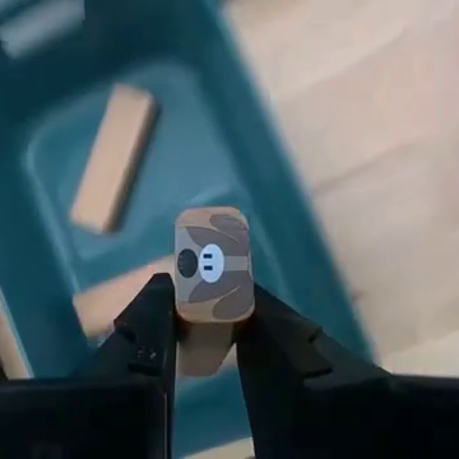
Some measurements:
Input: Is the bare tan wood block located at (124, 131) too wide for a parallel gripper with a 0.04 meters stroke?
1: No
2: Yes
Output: 1
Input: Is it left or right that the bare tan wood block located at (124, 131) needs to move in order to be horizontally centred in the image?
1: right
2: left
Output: 1
